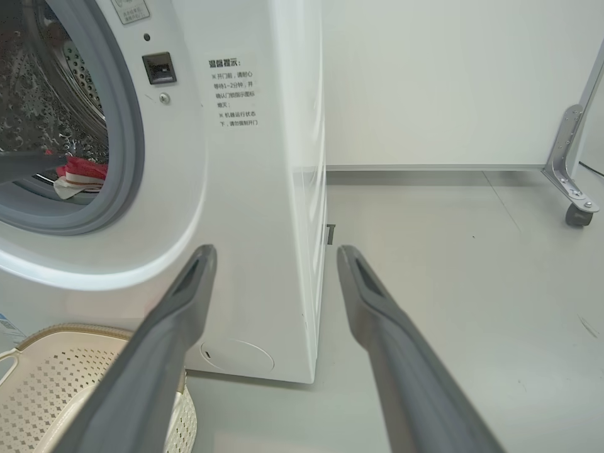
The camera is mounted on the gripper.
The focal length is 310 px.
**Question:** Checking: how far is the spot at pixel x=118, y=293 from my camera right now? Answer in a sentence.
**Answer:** Measured from the camera, the spot at pixel x=118, y=293 is 14.1 in away.

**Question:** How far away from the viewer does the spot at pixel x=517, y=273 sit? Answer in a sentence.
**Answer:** The estimated depth of the spot at pixel x=517, y=273 from the camera is 25.5 in.

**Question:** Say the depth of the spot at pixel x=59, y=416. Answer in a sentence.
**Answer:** The distance between the lens and the spot at pixel x=59, y=416 is 16.5 in.

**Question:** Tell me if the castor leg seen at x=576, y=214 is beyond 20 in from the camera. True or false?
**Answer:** True

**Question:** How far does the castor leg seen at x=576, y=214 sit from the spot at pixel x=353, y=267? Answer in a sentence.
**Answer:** The actual distance between the spot at pixel x=353, y=267 and the castor leg seen at x=576, y=214 is close to 34.0 in.

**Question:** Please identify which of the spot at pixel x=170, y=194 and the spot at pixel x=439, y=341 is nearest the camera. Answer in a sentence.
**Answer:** Of the two, the spot at pixel x=170, y=194 and the spot at pixel x=439, y=341, the one nearest the camera is the spot at pixel x=170, y=194.

